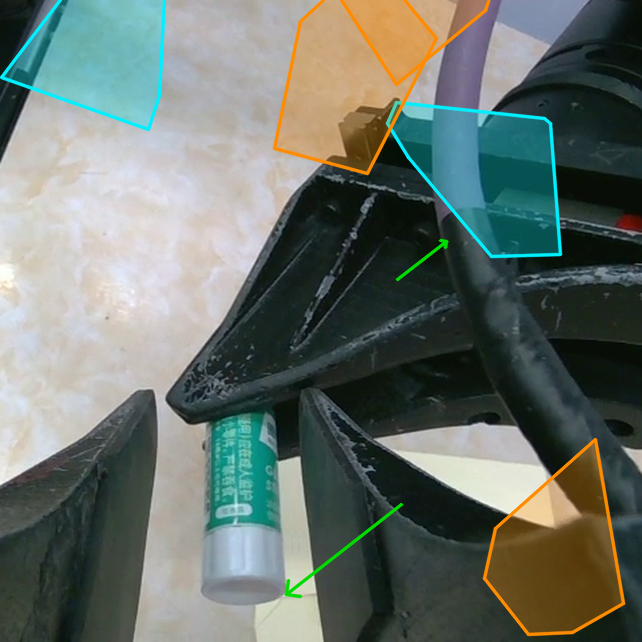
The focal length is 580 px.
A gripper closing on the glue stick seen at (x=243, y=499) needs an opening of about 18 mm.
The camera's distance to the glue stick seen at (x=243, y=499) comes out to 136 mm.
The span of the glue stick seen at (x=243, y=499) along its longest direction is 45 mm.
